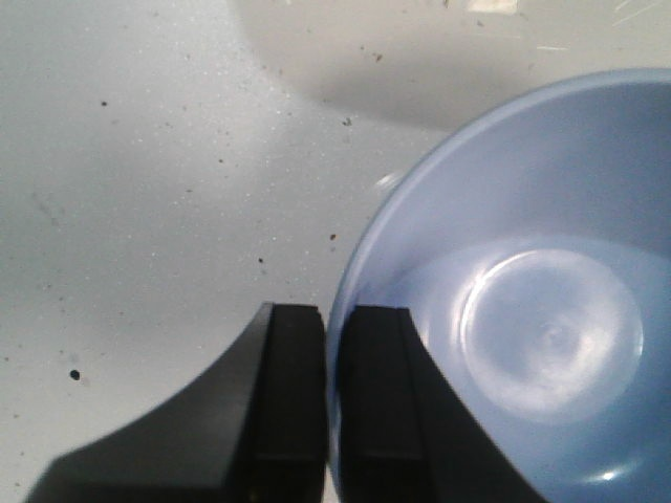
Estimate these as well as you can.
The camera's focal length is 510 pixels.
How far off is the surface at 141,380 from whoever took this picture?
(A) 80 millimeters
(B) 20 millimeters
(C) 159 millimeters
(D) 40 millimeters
C
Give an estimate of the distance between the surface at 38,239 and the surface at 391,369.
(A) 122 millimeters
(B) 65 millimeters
A
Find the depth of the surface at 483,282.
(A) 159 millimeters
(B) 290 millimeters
A
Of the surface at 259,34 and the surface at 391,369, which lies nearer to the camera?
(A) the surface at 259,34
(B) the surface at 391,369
B
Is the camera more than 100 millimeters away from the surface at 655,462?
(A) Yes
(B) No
A
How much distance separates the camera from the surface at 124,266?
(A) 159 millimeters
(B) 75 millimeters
A
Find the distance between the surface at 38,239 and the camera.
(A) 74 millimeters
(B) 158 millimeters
B
